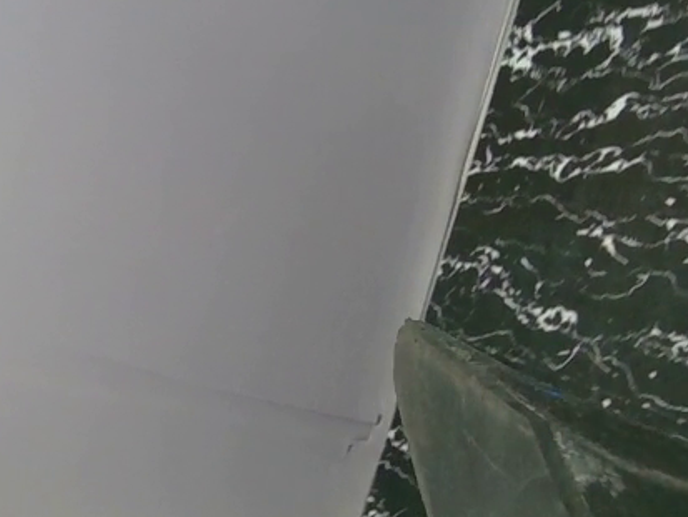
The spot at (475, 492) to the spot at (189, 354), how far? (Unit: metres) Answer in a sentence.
I'd say 0.697 meters.
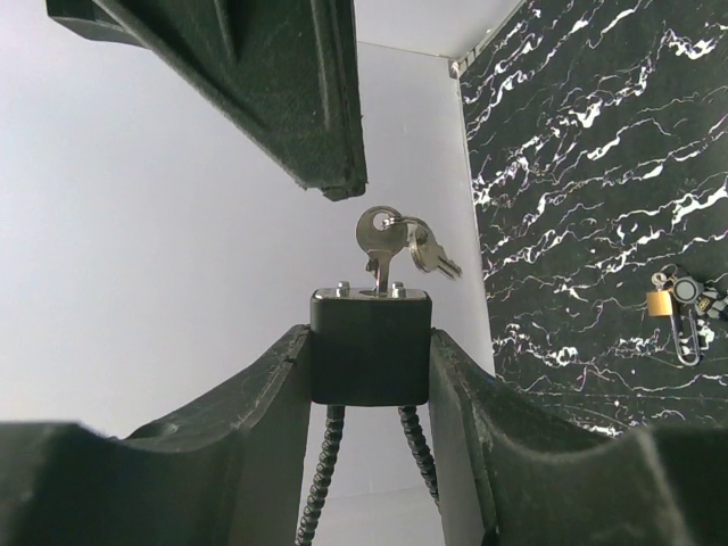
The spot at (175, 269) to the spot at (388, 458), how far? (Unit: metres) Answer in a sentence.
I'd say 0.433 meters.
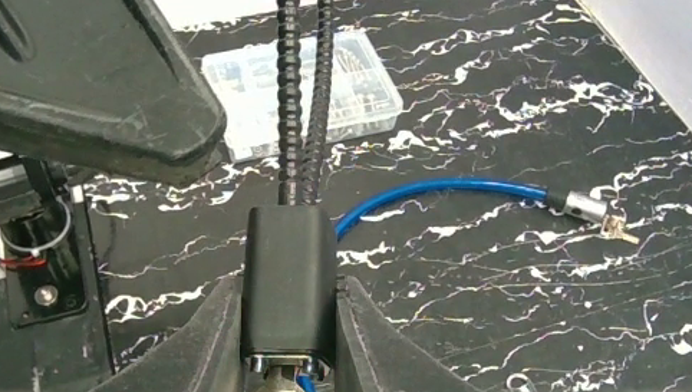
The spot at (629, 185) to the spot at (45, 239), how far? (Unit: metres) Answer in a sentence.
I'd say 0.620 meters.
